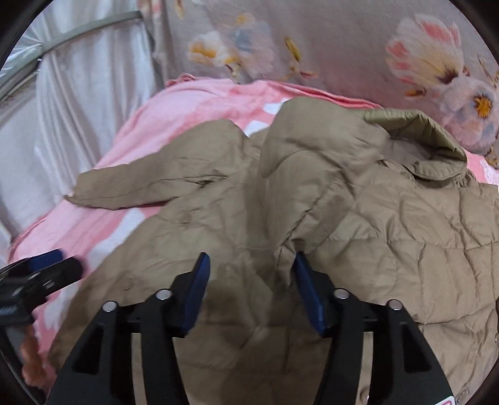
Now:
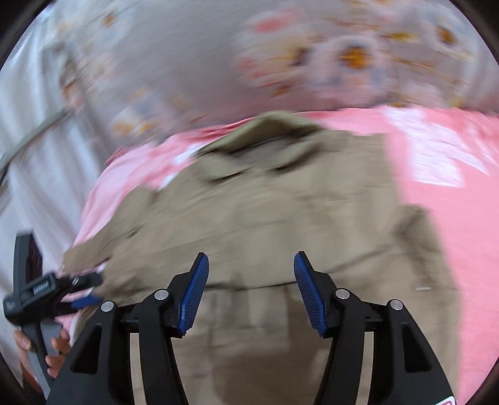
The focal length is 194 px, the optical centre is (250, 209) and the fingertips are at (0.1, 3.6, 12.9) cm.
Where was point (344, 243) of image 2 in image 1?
[478, 291]
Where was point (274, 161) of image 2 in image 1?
[425, 171]
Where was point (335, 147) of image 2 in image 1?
[462, 182]
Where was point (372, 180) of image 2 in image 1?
[496, 235]
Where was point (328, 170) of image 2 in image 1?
[465, 207]
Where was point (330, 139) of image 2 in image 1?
[463, 173]
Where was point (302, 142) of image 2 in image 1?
[448, 164]
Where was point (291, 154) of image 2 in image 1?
[441, 171]
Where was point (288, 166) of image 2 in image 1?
[430, 181]
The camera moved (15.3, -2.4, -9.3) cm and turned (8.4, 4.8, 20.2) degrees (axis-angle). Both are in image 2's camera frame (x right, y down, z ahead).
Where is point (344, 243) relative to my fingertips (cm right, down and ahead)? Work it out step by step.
In image 1: (478, 291)
Lens distortion: too large to triangulate
Depth ≈ 17.4 cm
Right of the camera ≈ 9.3 cm
Down from the camera ≈ 3.5 cm
Offset = (right, down, depth) − fingertips = (9.3, 3.5, 17.4) − (0.1, 3.6, 12.9) = (9.2, -0.1, 4.5) cm
Between the fingers? no
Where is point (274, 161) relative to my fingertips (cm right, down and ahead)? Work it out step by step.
In image 1: (425, 171)
Lens distortion: too large to triangulate
Depth ≈ 30.2 cm
Right of the camera ≈ 3.9 cm
Down from the camera ≈ -7.6 cm
Offset = (right, down, depth) − fingertips = (3.9, -7.6, 30.2) − (0.1, 3.6, 12.9) = (3.8, -11.2, 17.3) cm
Between the fingers? no
